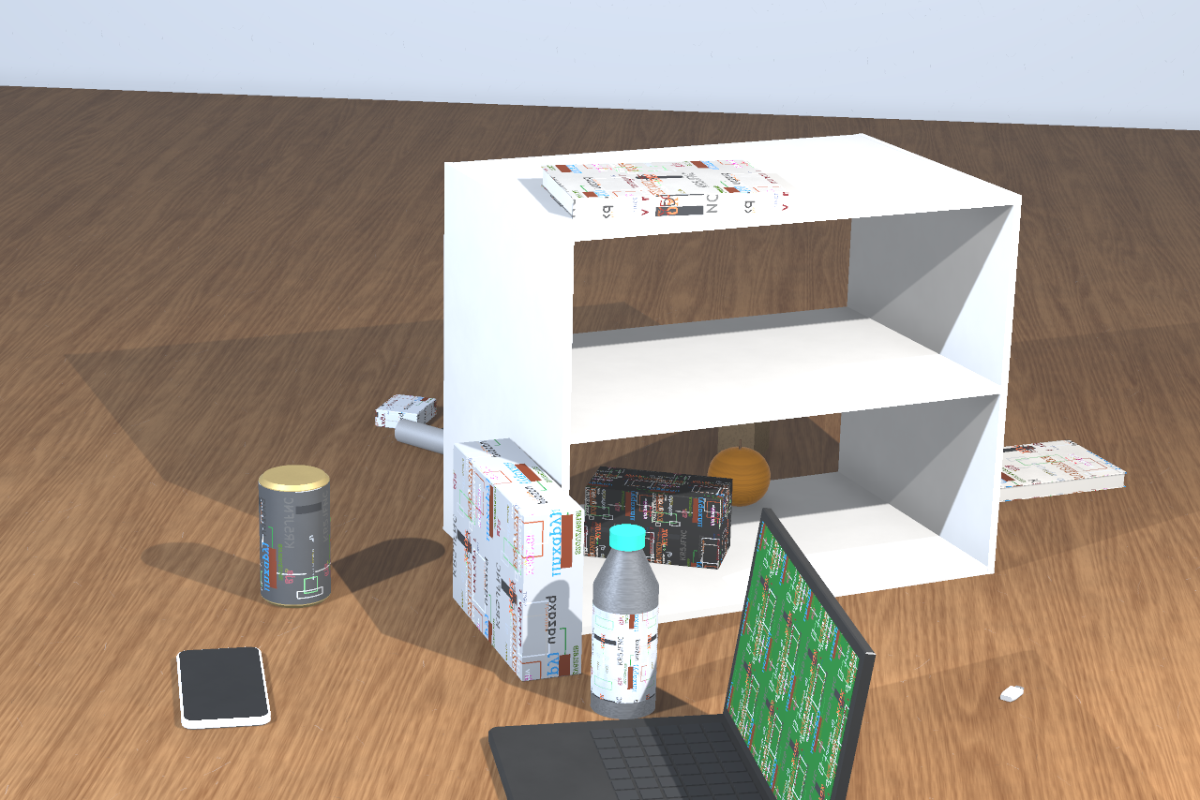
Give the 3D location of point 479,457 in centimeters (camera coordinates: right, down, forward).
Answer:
(-11.0, 5.3, 230.5)

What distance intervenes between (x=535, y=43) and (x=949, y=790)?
9.477ft

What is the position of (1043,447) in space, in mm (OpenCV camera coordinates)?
(495, 53, 2809)

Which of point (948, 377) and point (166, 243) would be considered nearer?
point (948, 377)

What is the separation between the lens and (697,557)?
245.6 centimetres

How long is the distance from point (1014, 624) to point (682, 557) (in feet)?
1.08

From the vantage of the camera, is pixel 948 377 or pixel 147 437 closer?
pixel 948 377

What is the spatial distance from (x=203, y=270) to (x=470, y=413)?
3.851 ft

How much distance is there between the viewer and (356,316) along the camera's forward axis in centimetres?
332.4

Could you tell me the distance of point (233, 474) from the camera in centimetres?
271.4

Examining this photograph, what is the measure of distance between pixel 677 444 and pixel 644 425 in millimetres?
566

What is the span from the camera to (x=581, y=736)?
2.08 m

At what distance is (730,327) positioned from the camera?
8.525 ft

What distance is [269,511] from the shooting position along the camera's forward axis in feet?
7.65

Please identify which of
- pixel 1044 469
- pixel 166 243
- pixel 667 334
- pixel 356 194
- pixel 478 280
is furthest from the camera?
pixel 356 194

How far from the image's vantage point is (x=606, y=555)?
2476mm

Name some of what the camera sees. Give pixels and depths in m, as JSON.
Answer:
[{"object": "book", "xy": [1054, 470], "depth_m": 2.733}, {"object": "box", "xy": [405, 410], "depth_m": 2.874}]

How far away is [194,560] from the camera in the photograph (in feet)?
8.10
